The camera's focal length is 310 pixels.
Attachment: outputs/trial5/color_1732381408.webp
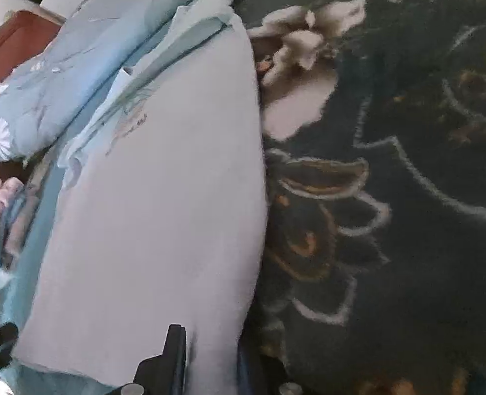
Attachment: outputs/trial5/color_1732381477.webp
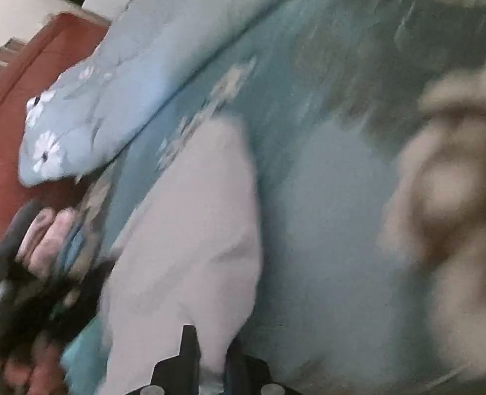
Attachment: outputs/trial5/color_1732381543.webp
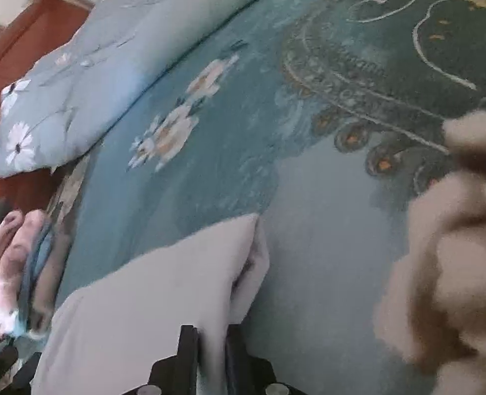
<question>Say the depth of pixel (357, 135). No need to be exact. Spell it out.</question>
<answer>sixteen centimetres</answer>
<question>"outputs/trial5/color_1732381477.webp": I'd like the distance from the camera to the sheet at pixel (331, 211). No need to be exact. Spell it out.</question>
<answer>eighteen centimetres</answer>
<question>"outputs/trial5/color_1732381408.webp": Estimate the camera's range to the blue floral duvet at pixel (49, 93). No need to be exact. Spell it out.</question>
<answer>eighty-five centimetres</answer>
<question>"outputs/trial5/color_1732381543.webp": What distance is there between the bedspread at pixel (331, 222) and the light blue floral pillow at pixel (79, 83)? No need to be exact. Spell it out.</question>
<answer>eighty-seven centimetres</answer>
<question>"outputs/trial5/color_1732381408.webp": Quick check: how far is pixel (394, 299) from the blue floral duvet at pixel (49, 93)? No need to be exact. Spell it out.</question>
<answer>one hundred ten centimetres</answer>
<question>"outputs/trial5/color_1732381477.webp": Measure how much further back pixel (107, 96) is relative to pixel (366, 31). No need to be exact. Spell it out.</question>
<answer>sixty centimetres</answer>
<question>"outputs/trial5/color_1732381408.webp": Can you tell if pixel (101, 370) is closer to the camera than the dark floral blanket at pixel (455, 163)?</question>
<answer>no</answer>
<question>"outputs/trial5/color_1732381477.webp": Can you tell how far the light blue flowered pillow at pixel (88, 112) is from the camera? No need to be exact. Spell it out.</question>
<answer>eighty-two centimetres</answer>
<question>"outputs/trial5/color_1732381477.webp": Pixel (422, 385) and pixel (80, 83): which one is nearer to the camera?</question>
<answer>pixel (422, 385)</answer>
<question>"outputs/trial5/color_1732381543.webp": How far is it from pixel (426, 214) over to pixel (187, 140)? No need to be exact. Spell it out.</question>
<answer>twenty-five centimetres</answer>
